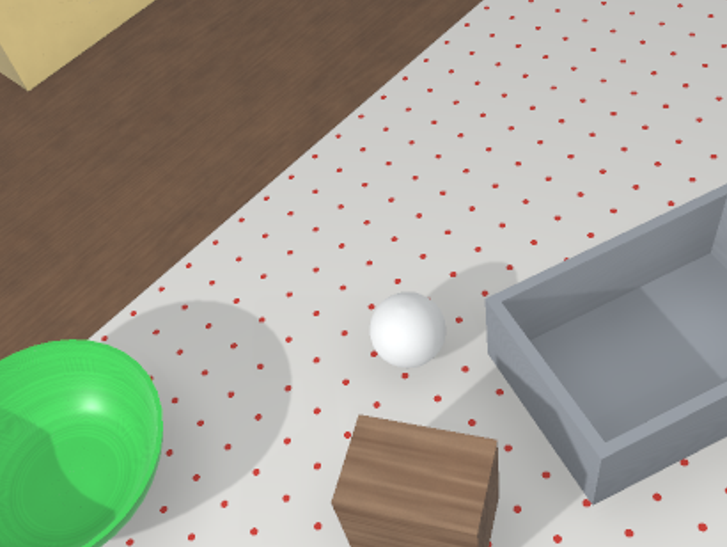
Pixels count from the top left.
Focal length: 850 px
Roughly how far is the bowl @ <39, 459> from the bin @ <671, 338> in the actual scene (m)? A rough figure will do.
roughly 0.36 metres
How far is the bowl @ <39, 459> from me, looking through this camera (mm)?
roughly 481 millimetres
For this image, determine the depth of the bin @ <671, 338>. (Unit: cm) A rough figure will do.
roughly 47 centimetres
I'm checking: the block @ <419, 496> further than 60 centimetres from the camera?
nope
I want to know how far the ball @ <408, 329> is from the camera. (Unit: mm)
roughly 456 millimetres
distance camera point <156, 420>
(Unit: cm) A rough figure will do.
roughly 45 centimetres
